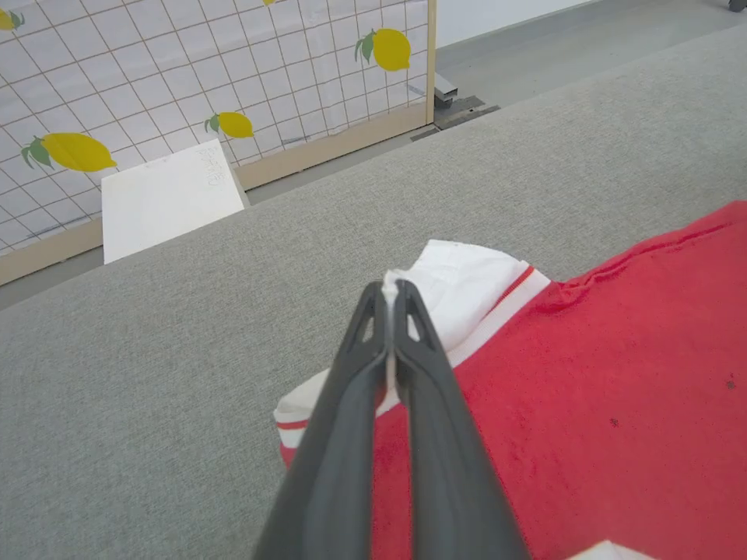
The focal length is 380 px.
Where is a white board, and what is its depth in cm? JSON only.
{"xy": [166, 194], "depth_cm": 63.7}
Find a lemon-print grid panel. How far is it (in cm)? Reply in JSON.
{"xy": [113, 77], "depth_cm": 56.6}
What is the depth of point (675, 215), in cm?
24.1
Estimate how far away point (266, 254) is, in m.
0.258
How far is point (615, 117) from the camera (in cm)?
31.5
